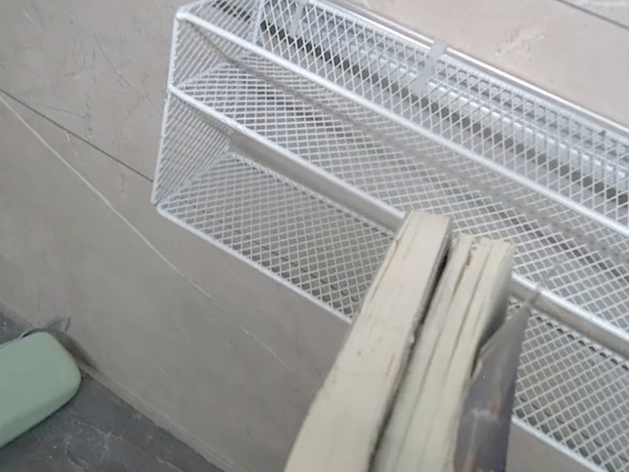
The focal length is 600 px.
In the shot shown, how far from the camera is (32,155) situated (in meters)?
0.591

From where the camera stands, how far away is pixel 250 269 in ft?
1.764

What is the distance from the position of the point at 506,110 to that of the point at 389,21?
0.095m

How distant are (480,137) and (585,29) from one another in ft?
0.283

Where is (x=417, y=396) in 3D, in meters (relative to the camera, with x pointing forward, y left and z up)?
(0.143, -0.023, -0.035)

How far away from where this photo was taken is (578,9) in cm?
37.2

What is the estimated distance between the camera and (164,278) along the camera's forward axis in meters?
0.579

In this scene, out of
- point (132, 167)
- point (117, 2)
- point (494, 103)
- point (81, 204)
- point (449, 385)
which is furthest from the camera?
point (81, 204)

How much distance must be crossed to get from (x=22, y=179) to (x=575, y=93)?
1.707 ft

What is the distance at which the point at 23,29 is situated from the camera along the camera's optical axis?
541mm

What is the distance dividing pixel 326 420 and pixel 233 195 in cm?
31.3

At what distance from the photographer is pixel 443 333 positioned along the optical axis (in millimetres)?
162

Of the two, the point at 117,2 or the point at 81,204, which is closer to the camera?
the point at 117,2

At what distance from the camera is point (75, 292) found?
2.073ft

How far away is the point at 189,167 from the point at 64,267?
0.917ft

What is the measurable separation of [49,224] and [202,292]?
0.187 metres

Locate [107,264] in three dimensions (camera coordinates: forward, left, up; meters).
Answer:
(0.601, 0.213, -0.026)

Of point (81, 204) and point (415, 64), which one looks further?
point (81, 204)

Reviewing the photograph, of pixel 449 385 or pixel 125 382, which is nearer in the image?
pixel 449 385

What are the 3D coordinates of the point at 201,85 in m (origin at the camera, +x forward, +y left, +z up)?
(0.359, 0.070, 0.086)

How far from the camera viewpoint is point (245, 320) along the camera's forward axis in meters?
0.559

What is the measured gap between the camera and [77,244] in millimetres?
609

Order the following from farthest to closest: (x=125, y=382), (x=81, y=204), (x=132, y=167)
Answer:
(x=125, y=382)
(x=81, y=204)
(x=132, y=167)
